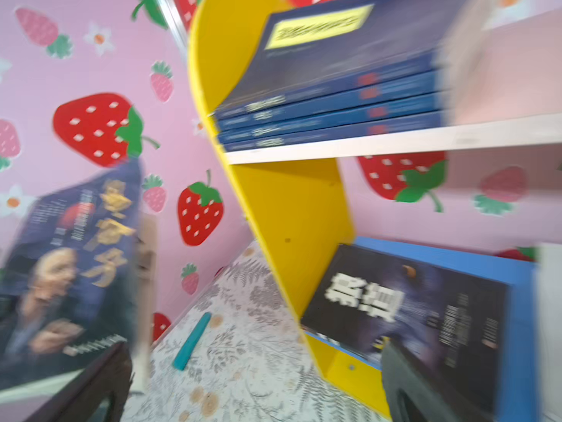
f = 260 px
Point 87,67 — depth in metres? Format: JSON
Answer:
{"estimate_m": 0.540}
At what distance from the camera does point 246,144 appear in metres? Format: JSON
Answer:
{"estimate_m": 0.228}
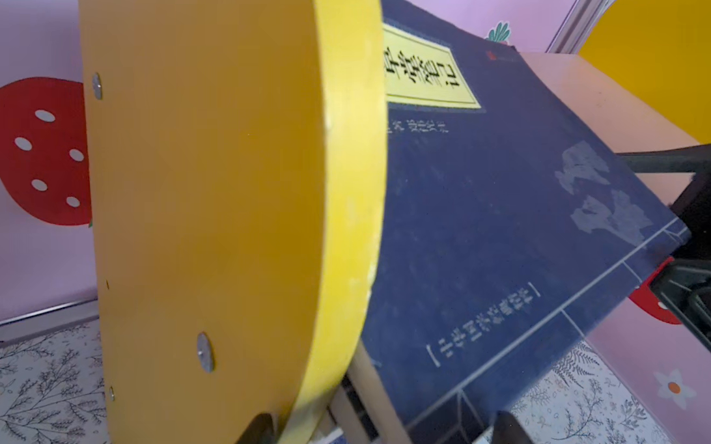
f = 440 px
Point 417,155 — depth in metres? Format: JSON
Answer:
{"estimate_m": 0.138}
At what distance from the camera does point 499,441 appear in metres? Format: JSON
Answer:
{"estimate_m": 0.088}
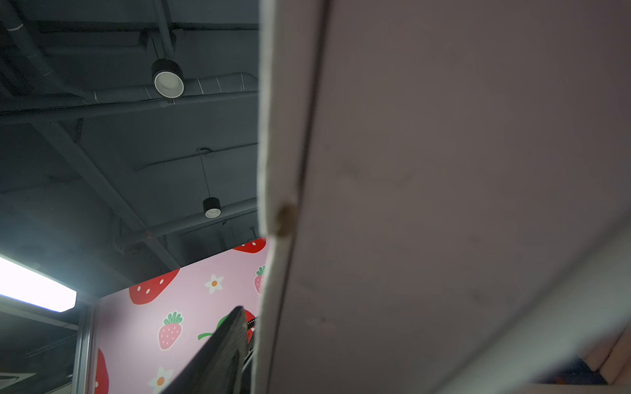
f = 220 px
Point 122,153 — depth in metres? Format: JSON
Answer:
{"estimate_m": 2.323}
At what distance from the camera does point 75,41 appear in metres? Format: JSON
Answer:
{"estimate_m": 1.425}
